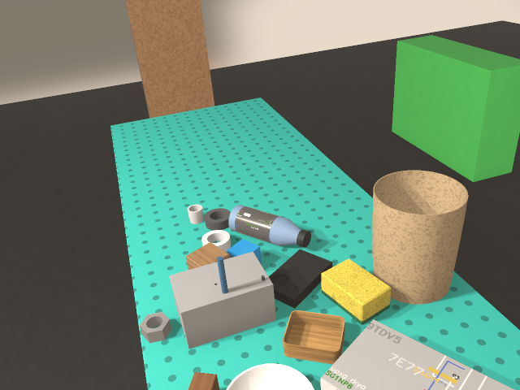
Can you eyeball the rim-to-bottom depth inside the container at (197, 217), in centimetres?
2
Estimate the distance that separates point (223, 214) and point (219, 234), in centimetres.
8
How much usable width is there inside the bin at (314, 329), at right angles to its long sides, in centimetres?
6
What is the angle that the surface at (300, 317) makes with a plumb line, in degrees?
0
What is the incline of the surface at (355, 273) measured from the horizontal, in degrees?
0
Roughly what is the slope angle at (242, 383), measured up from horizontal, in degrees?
52
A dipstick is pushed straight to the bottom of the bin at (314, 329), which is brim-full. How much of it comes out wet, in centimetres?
2
